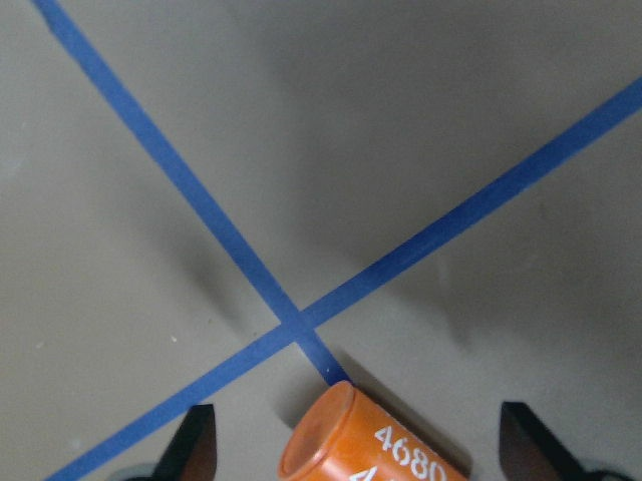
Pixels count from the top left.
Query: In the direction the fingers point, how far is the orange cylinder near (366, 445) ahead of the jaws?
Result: 0.3 inches
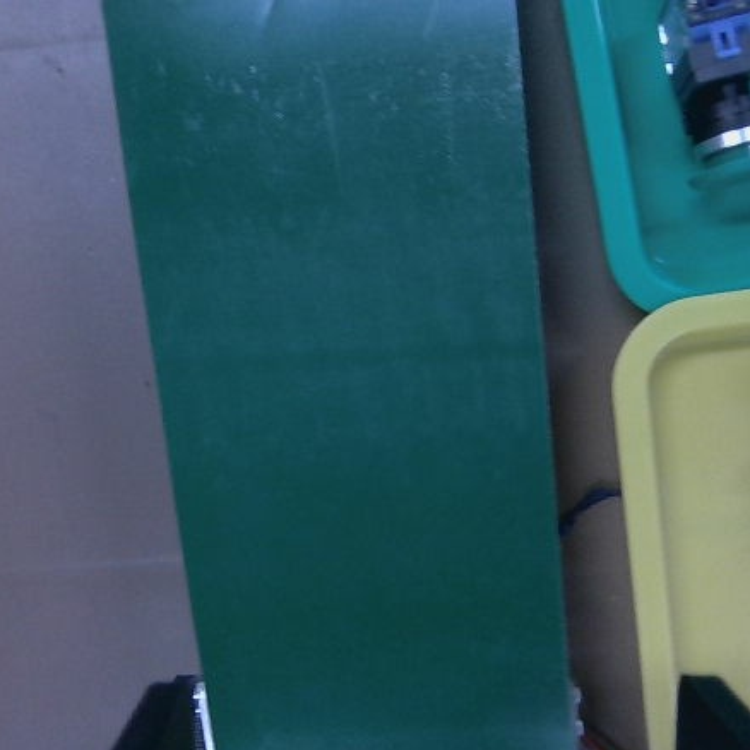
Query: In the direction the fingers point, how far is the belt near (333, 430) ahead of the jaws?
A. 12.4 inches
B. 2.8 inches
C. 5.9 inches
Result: C.
